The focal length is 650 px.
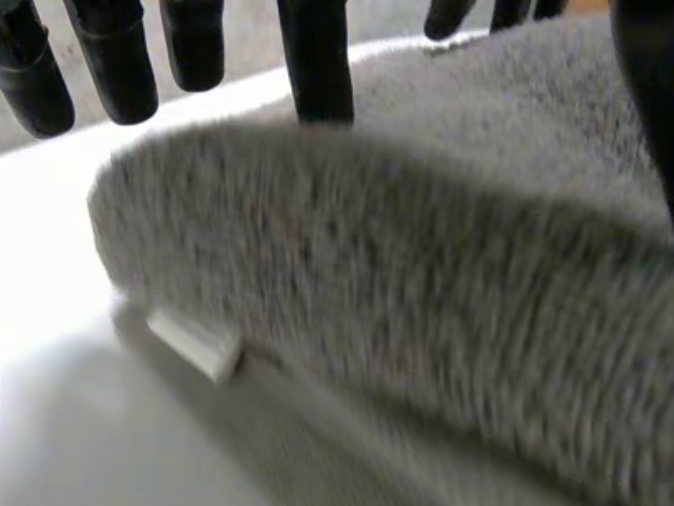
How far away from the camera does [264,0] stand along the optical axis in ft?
2.732

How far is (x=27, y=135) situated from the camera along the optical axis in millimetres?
646

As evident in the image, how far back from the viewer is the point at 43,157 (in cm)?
55.7

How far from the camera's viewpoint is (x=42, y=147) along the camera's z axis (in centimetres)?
62.1

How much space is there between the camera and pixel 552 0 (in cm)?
26.0

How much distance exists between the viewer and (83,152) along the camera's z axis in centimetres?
54.5

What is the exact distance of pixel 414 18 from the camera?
1.044 metres

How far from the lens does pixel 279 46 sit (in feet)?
2.819

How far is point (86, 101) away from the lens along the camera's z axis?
685 mm
